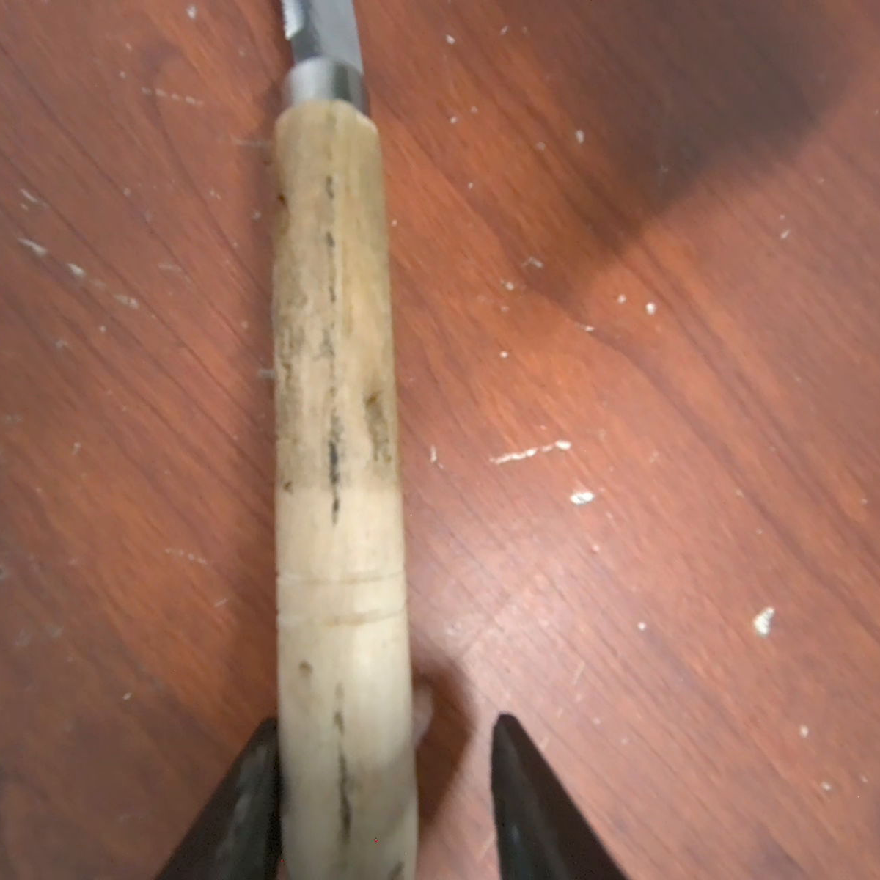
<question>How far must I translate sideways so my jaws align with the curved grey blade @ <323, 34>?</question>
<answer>Just about 1.4 centimeters left.</answer>
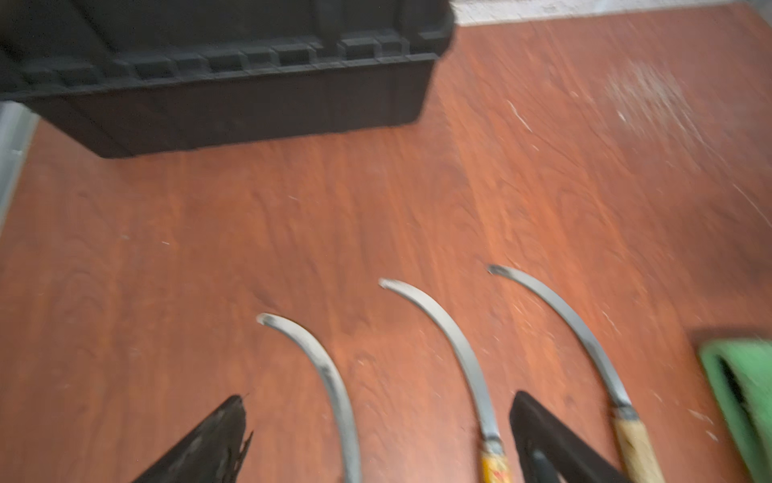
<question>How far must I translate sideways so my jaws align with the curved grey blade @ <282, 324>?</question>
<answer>Just about 9.5 centimeters left.</answer>
